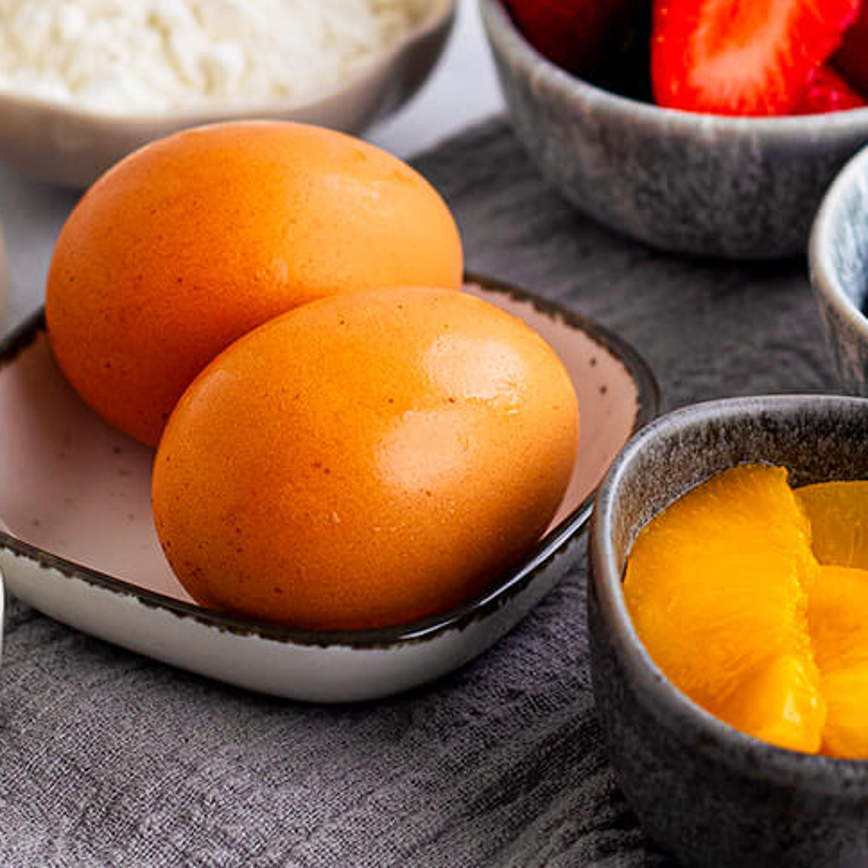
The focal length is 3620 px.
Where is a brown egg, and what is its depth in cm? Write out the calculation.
Location: (366, 460)
Edge pixels: (156, 529), (571, 384)
Apparent size = sqrt((571 - 156)**2 + (529 - 384)**2) = 440 px
True size ~ 5.7 cm
Distance from the camera = focal length * true size / apparent size = 3620 * 5.7 / 440 = 46.9 cm
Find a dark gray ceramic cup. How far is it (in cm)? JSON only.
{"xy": [770, 786], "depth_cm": 43.4}
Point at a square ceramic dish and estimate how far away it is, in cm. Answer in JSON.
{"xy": [119, 556], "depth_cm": 50.7}
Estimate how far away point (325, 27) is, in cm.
60.2
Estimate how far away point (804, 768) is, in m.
0.432
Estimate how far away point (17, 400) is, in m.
0.518
